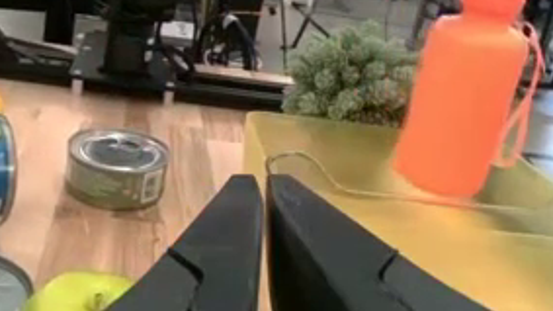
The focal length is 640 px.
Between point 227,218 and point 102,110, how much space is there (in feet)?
2.059

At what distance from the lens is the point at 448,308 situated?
6.6 centimetres

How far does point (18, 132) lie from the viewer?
58.9 centimetres

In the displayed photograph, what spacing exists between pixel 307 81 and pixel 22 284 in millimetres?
343

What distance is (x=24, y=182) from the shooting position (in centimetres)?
50.3

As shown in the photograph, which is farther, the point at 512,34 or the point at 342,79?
the point at 342,79

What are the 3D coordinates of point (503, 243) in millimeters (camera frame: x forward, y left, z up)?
(457, -151, -58)

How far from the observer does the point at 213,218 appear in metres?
0.087

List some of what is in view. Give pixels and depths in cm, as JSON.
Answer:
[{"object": "orange bottle", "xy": [466, 79], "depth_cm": 50.0}, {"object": "yellow bin", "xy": [458, 233], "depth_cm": 44.6}]

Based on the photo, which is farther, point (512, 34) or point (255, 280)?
point (512, 34)

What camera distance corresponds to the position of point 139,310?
0.062 m

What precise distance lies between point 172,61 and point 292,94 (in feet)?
0.727

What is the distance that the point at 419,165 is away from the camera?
556 millimetres

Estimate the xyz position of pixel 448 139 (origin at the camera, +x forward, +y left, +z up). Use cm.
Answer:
(53.6, -13.7, 1.4)

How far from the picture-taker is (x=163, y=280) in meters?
0.069

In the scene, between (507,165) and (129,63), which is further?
(129,63)

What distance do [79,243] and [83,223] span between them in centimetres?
2.5

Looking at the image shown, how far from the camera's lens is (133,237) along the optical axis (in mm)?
469
